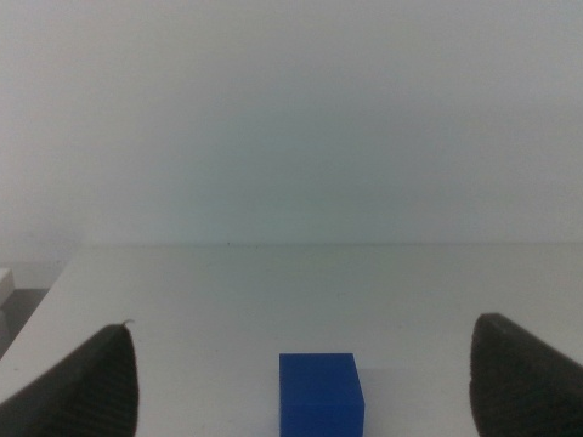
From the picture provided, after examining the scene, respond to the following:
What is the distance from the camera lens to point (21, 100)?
58.3cm

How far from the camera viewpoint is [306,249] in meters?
0.639

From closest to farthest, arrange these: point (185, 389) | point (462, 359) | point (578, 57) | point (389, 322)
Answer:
1. point (185, 389)
2. point (462, 359)
3. point (389, 322)
4. point (578, 57)

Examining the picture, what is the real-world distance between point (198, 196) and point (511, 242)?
1.222 feet

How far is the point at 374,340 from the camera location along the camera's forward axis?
0.474 meters

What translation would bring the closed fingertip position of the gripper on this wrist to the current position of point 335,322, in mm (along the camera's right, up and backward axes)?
(37, -65, -380)

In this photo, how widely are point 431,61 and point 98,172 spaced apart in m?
0.380

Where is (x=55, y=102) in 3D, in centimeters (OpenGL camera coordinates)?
(-25.0, 12.3, -58.4)

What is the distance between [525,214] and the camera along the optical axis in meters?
0.641

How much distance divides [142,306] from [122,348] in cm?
43.4

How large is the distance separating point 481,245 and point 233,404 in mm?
380

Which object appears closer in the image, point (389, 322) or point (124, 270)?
point (389, 322)

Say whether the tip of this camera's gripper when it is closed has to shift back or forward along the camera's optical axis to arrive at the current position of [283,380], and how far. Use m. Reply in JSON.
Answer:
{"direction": "forward", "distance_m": 0.225}

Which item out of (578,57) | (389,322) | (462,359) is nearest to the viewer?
(462,359)

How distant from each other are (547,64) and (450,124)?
0.113 meters

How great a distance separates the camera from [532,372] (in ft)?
0.299

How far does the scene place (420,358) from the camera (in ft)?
1.478

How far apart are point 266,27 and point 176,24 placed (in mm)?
90

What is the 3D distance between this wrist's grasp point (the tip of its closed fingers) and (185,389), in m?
0.323

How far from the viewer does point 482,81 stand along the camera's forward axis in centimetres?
58.2

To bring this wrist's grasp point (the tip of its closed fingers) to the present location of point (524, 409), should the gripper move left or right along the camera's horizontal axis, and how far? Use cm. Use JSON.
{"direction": "right", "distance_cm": 3.6}

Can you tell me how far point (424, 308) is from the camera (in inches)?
20.51

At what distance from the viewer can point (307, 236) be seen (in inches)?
25.52

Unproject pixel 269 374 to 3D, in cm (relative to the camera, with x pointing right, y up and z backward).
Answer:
(-1.8, -12.2, -43.0)

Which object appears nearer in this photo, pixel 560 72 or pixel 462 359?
pixel 462 359

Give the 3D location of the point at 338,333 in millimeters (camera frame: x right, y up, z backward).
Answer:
(41, -101, -484)

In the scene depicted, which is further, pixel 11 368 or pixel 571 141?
pixel 571 141
